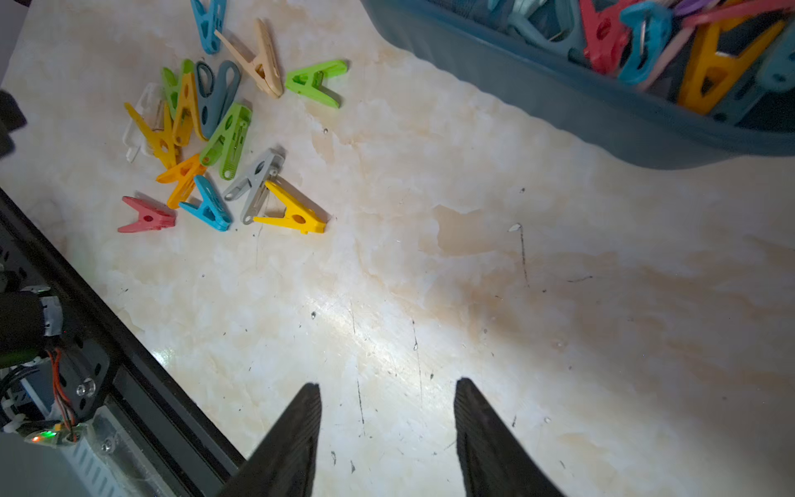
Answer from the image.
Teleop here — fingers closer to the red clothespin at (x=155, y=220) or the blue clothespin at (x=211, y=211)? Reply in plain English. Go with the blue clothespin.
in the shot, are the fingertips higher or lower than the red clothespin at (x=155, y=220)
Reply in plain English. The fingertips are lower in the shot.
